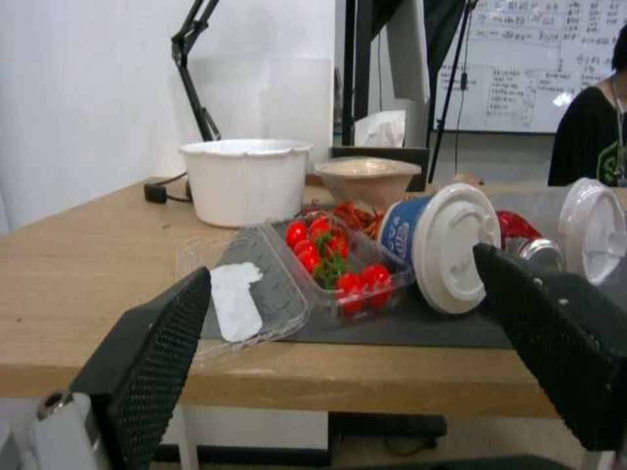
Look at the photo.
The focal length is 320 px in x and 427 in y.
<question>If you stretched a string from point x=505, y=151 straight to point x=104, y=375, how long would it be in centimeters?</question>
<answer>337.0</answer>
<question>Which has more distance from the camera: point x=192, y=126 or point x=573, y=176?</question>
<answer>point x=573, y=176</answer>
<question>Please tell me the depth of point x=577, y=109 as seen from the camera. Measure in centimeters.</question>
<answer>173.7</answer>
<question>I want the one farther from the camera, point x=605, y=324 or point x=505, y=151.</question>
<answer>point x=505, y=151</answer>
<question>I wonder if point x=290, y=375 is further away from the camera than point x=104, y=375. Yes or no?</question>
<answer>Yes</answer>
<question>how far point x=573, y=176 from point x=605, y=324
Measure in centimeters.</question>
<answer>214.8</answer>
